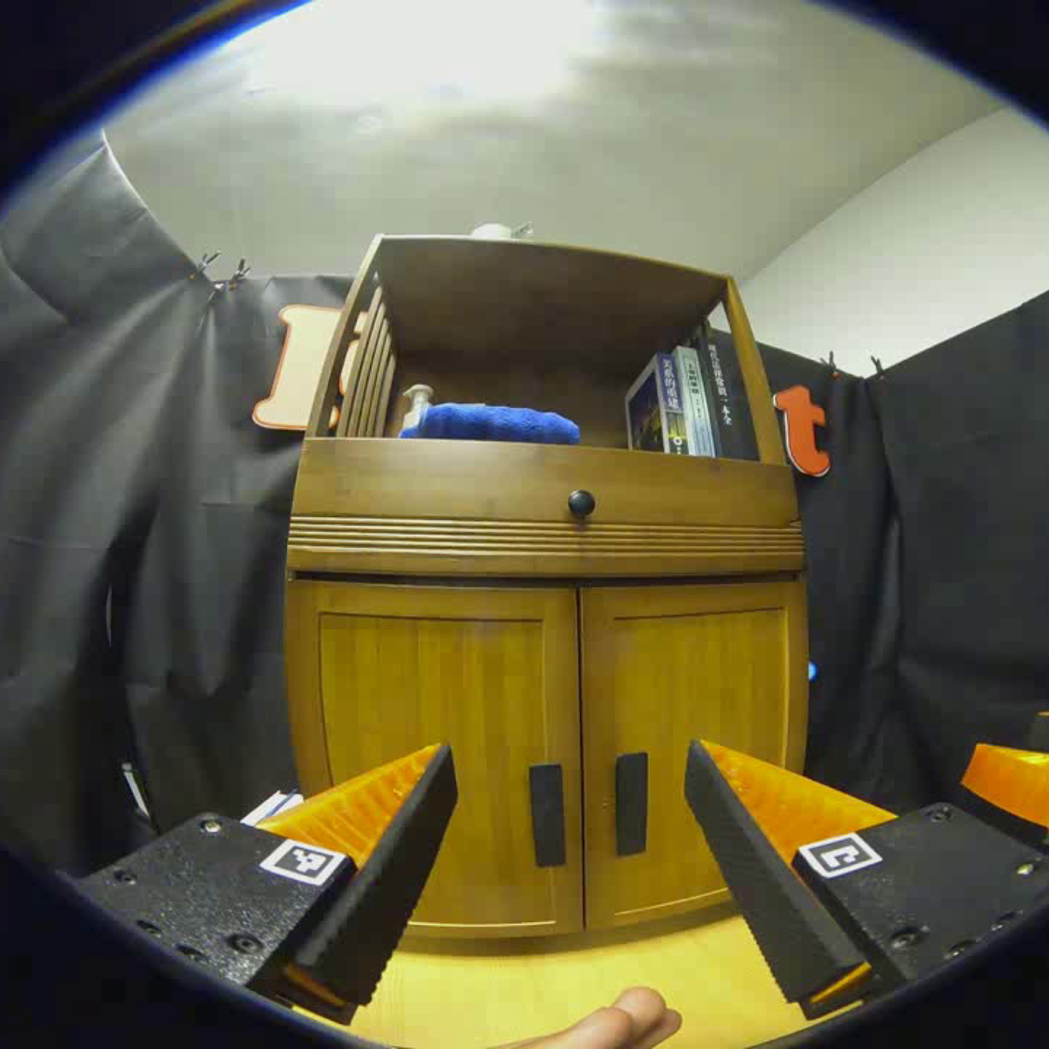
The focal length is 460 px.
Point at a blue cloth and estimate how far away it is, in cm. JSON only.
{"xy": [455, 420], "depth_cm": 46.3}
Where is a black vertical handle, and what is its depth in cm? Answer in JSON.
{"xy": [630, 767], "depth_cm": 38.8}
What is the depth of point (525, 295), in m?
0.680
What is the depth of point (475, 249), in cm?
58.3
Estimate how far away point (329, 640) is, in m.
0.359
